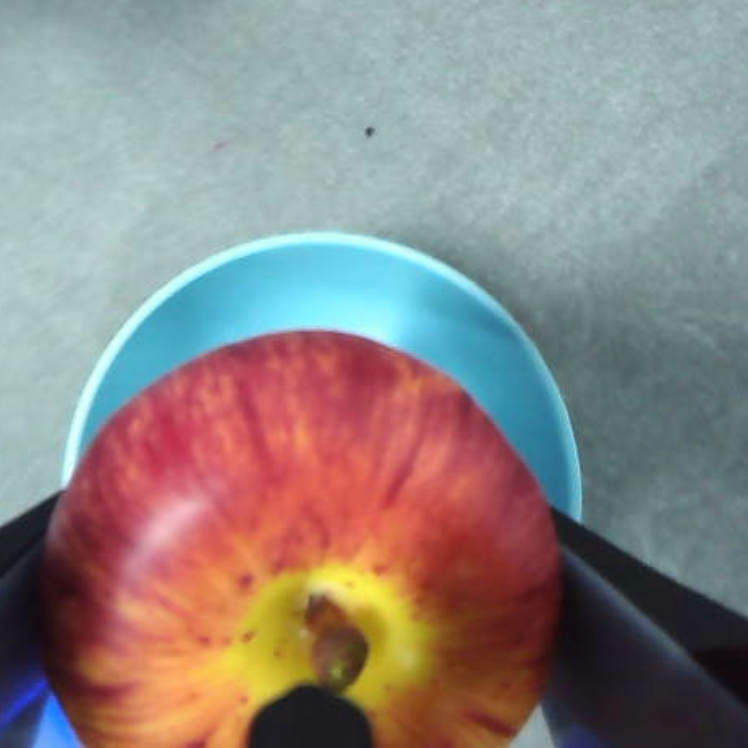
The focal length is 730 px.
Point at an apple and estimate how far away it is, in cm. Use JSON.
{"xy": [303, 538], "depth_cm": 8.2}
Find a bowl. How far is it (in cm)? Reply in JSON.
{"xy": [319, 287], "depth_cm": 19.1}
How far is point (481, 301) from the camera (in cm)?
17.3
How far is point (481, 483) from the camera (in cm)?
8.7
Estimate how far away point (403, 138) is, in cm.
23.2
